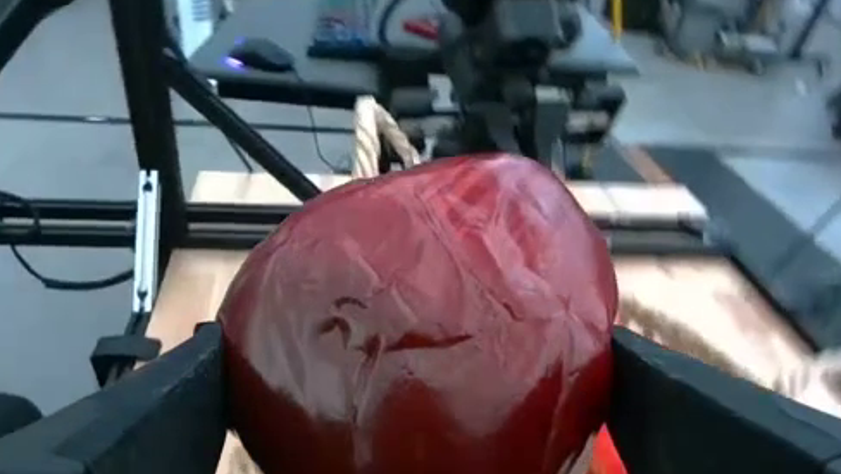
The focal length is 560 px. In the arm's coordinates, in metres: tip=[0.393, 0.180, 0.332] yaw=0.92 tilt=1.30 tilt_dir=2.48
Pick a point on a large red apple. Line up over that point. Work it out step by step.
Large red apple: at (416, 314)
Spot straight below the gripper: (424, 345)
Offset right in the image ≈ -0.005 m
Offset up in the image ≈ -0.015 m (measured parallel to the ground, though from here the point appears above the landing spot)
Image right, in the arm's axes = (cos(yaw), sin(yaw)) = (cos(0.92), sin(0.92)) = (0.606, 0.796)
Image up, in the arm's axes = (-sin(yaw), cos(yaw)) = (-0.796, 0.606)
Move = offset right * image right + offset up * image up = -0.005 * (0.606, 0.796) + (-0.015) * (-0.796, 0.606) = (0.009, -0.013) m
New position = tip + move = (0.393, 0.180) + (0.009, -0.013) = (0.402, 0.167) m
Distance to move = sqrt(0.009^2 + (-0.013)^2) = 0.016 m
Lined up before moving (within 0.02 m)? 0.016 < 0.02, so yes
